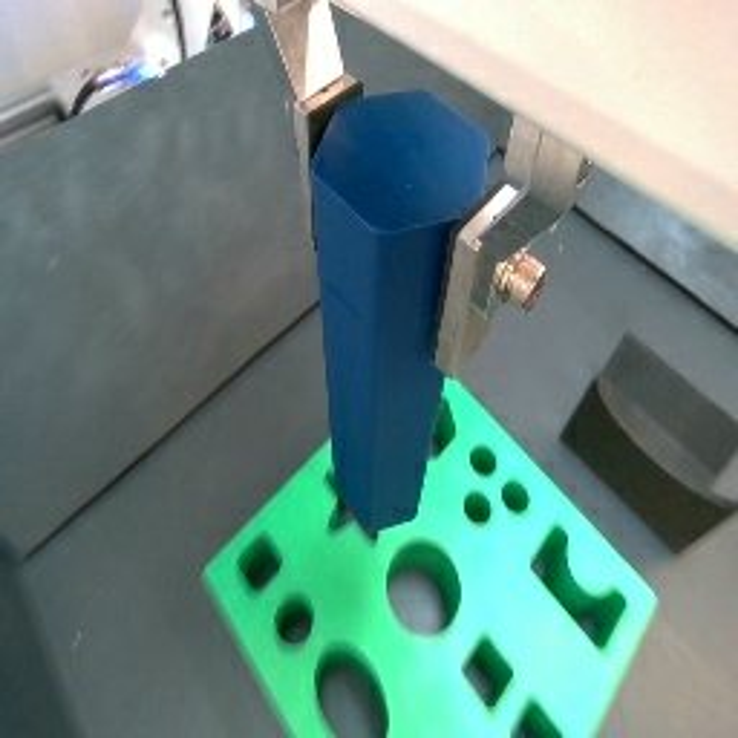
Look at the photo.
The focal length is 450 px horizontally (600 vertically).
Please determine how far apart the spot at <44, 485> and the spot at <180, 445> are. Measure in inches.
about 4.3 inches
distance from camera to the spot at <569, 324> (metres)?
about 0.492 metres
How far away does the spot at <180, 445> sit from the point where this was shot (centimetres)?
about 41.3 centimetres
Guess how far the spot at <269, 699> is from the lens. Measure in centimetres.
about 32.4 centimetres
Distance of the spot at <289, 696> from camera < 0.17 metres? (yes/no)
no
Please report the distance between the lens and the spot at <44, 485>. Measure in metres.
about 0.378 metres
